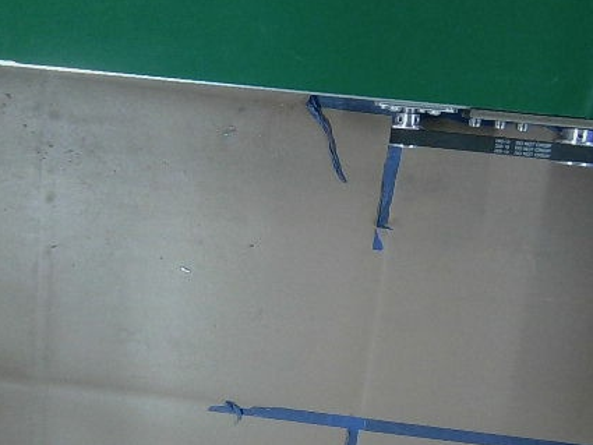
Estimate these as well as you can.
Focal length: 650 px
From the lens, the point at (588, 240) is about 46 centimetres away.
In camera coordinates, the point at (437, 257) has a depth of 47 centimetres.
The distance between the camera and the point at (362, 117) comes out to 46 centimetres.
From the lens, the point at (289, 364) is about 49 centimetres away.
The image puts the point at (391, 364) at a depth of 48 centimetres.
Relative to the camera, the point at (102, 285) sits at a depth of 49 centimetres.
